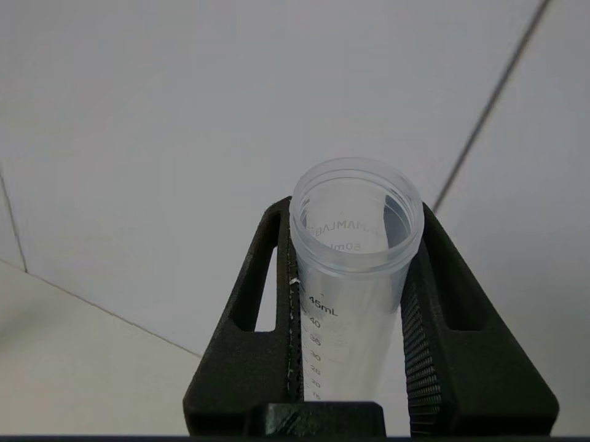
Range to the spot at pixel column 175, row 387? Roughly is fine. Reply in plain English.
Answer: The spot at pixel column 175, row 387 appears at a camera distance of 17 in.
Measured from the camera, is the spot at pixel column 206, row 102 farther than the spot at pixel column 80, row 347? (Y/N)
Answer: N
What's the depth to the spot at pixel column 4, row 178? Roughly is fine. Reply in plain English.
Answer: In camera coordinates, the spot at pixel column 4, row 178 has a depth of 17 in.
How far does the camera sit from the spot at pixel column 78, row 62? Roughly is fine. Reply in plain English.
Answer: The distance between the lens and the spot at pixel column 78, row 62 is 12 in.
